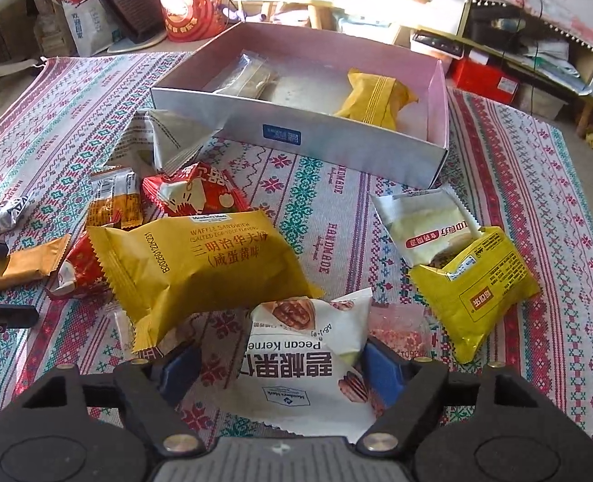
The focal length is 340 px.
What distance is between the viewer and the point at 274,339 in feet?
0.38

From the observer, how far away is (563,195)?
0.28 meters

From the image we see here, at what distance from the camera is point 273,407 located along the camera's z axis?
0.11 metres

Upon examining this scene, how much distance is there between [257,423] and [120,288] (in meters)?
0.09

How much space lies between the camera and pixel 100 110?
31.9 centimetres

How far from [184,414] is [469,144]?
0.34 metres

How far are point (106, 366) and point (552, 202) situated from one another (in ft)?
1.30

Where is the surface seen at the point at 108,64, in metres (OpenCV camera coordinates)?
(-0.269, -0.266, 0.391)

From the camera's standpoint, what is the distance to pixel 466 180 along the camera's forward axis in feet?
0.88

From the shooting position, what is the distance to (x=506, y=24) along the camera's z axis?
29.35 inches

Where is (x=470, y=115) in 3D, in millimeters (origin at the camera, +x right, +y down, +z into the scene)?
(202, -148, 337)

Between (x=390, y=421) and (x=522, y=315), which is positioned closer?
(x=390, y=421)

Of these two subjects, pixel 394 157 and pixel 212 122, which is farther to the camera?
pixel 212 122

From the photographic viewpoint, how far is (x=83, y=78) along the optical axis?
1.227 ft

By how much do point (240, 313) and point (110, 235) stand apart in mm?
84

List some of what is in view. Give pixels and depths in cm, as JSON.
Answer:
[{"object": "pecan pack", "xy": [304, 365], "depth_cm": 11.2}]

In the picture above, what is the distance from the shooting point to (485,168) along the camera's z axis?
0.28 metres

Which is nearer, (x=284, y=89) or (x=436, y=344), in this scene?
(x=436, y=344)
